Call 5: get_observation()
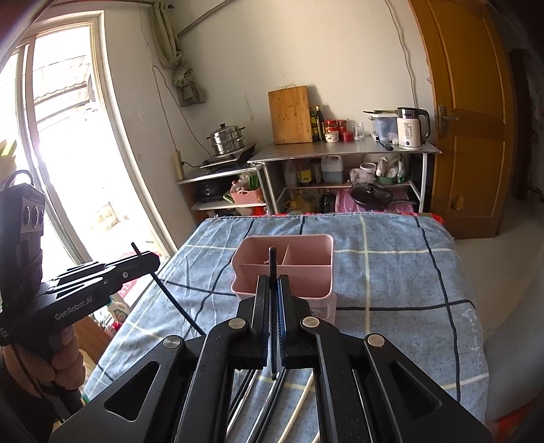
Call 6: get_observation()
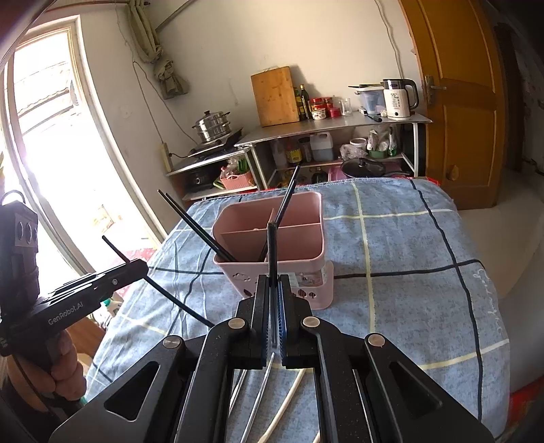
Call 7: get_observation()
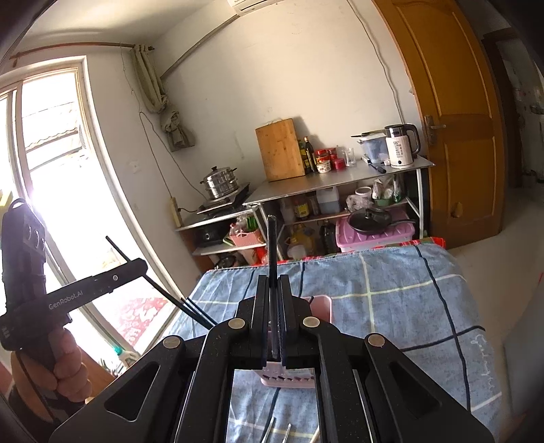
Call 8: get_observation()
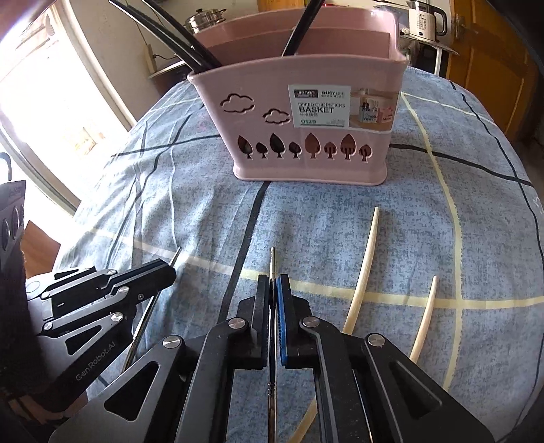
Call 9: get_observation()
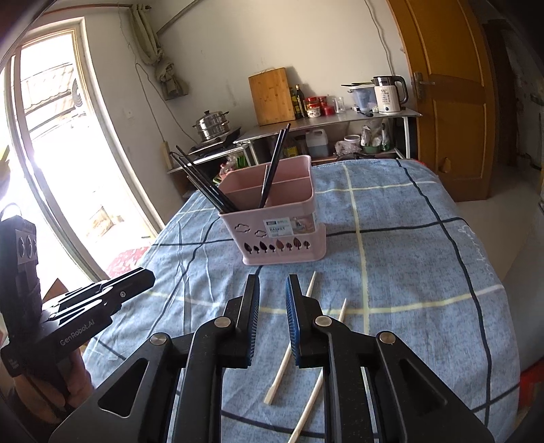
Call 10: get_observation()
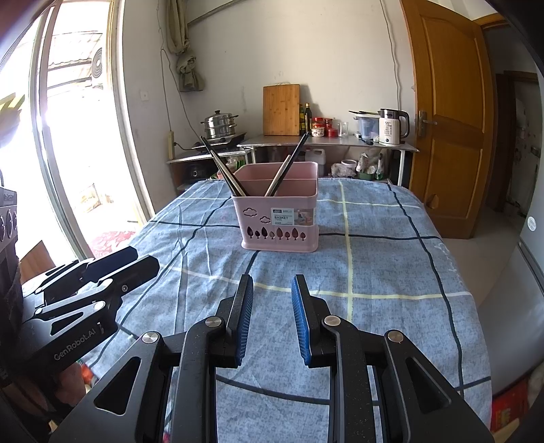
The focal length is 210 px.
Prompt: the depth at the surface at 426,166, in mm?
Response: 1129 millimetres

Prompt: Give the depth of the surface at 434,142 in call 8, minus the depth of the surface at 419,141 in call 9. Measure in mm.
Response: -872 millimetres

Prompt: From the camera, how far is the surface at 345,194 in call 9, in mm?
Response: 449 millimetres

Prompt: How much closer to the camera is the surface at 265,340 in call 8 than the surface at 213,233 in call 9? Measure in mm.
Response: 408 millimetres

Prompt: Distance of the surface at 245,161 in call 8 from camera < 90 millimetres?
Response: no

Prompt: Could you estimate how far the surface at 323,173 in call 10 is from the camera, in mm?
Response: 1610 millimetres

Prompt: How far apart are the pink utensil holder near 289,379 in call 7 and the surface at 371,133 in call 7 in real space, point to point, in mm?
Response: 1401 millimetres

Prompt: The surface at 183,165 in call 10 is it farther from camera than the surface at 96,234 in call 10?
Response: no

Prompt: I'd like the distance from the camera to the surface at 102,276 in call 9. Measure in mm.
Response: 1024 millimetres

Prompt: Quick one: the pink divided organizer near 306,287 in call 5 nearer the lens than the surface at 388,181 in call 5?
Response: yes

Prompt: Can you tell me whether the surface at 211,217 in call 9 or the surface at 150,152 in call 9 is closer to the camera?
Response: the surface at 211,217 in call 9

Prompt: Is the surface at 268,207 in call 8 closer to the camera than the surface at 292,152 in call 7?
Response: yes

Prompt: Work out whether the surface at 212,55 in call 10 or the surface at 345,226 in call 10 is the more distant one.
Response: the surface at 212,55 in call 10

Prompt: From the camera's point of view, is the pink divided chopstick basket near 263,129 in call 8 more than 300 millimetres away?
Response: no

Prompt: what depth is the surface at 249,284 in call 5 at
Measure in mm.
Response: 333 millimetres

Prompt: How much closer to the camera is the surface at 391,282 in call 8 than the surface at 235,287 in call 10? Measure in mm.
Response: 203 millimetres

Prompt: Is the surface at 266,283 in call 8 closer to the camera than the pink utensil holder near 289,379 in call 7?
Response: yes

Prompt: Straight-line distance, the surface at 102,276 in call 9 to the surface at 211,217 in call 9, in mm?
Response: 1104 millimetres

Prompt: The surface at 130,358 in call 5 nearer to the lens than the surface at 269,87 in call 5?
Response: yes

